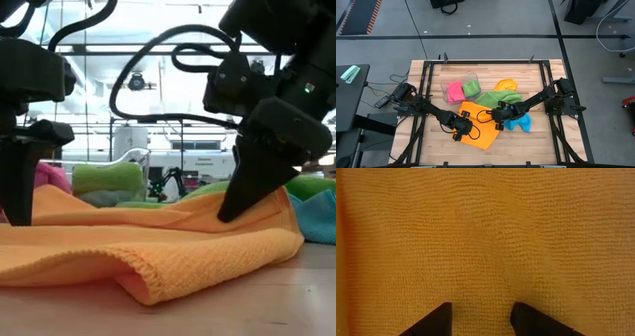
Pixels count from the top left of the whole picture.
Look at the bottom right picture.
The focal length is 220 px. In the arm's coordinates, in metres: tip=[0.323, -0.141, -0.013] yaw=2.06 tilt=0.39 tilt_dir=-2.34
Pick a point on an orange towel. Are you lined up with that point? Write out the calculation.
Orange towel: at (479, 255)
Going straight down, the gripper lands at: (487, 315)
Error right in the picture ≈ -0.003 m
Error up in the picture ≈ 0.029 m
Picture right, in the arm's axes = (cos(yaw), sin(yaw)) = (cos(2.06), sin(2.06)) = (-0.470, 0.883)
Picture up, in the arm's axes = (-sin(yaw), cos(yaw)) = (-0.883, -0.470)
Move = error right × picture right + error up × picture up = -0.003 × (-0.470, 0.883) + 0.029 × (-0.883, -0.470) = (-0.024, -0.016) m
Target = tip + move = (0.323, -0.141) + (-0.024, -0.016) = (0.299, -0.157) m
Length of the move = √((-0.024)² + (-0.016)²) = 0.029 m
Lined up (within 0.02 m)? 0.029 ≥ 0.02, so no
